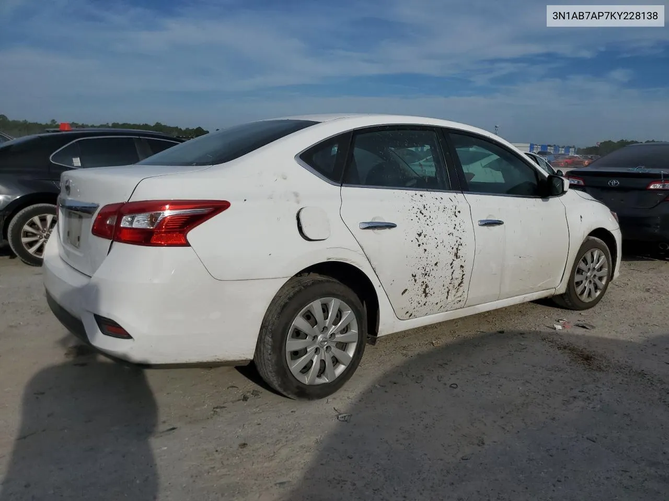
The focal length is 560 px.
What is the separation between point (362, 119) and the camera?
3.53 m

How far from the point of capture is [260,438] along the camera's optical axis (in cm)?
280

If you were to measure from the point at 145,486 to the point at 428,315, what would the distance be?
2010mm

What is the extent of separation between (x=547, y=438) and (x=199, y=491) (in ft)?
5.69

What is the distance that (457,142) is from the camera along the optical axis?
394 cm

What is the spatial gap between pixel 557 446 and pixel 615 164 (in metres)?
5.78

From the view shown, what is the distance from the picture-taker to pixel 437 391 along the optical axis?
3.36m

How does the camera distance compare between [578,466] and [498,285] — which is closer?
[578,466]

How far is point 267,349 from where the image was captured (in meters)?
2.93

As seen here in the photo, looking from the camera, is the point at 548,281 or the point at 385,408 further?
the point at 548,281

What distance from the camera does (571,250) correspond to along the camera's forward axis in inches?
180

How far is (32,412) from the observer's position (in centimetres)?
300

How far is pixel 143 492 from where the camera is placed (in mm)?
2355

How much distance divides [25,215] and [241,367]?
3899 millimetres

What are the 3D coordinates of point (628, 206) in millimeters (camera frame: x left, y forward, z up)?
(-3451, 6516, 518)

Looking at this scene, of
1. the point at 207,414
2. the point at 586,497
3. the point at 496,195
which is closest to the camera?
the point at 586,497

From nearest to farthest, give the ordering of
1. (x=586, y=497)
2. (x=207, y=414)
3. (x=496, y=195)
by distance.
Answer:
(x=586, y=497) < (x=207, y=414) < (x=496, y=195)

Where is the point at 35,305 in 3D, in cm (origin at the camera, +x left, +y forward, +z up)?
(257, 477, -47)

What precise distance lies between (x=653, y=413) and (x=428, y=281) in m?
1.46

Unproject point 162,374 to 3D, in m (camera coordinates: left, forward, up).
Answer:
(1.09, 3.52, -0.79)

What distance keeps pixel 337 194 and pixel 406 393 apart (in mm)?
1259

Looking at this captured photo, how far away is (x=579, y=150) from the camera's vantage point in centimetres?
2625
